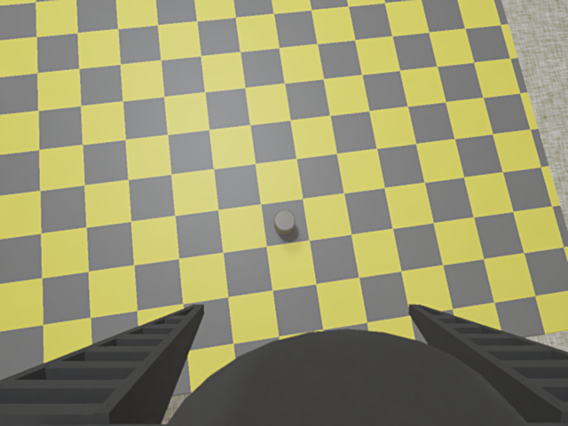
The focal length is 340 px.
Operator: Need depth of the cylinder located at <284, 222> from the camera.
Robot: 40.2 centimetres
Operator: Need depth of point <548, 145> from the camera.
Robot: 133.2 centimetres
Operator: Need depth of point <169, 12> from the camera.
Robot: 48.7 centimetres
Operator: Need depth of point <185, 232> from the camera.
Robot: 43.3 centimetres
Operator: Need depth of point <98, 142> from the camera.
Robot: 44.9 centimetres
